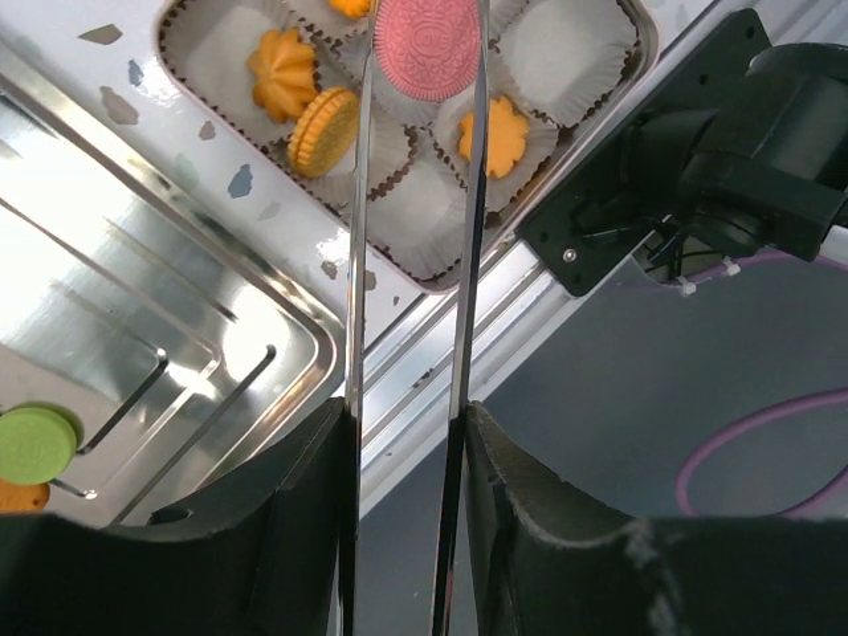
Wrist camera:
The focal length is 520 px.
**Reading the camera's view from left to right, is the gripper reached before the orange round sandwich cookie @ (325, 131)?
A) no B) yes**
A

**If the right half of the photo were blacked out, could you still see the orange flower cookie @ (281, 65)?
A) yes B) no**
A

